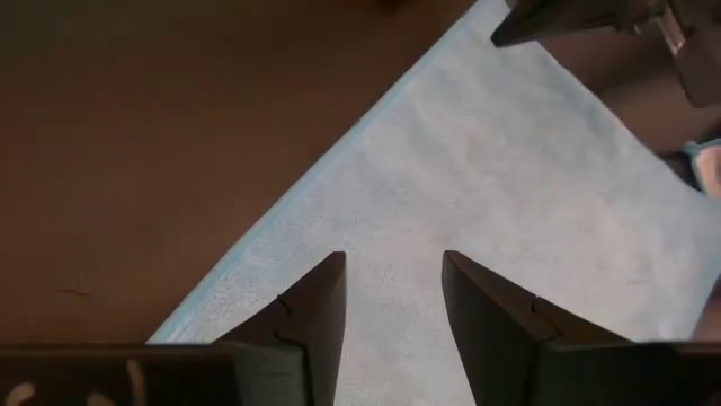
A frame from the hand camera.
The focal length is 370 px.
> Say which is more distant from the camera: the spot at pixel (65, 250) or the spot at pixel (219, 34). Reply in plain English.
From the camera's viewpoint, the farther of the spot at pixel (65, 250) and the spot at pixel (219, 34) is the spot at pixel (219, 34).
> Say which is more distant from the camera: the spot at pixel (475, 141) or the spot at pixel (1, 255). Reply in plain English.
From the camera's viewpoint, the farther of the spot at pixel (475, 141) and the spot at pixel (1, 255) is the spot at pixel (475, 141).
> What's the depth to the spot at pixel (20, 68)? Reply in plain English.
The camera is separated from the spot at pixel (20, 68) by 19.1 cm.
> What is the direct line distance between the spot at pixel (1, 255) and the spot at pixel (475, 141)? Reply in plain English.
The vector from the spot at pixel (1, 255) to the spot at pixel (475, 141) has a length of 27.7 cm.
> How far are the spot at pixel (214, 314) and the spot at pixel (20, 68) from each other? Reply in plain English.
The spot at pixel (214, 314) and the spot at pixel (20, 68) are 16.5 cm apart.
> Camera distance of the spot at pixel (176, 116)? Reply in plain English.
Relative to the camera, the spot at pixel (176, 116) sits at a depth of 20.8 cm.
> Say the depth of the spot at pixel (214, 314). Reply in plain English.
By my estimate, the spot at pixel (214, 314) is 19.2 cm from the camera.
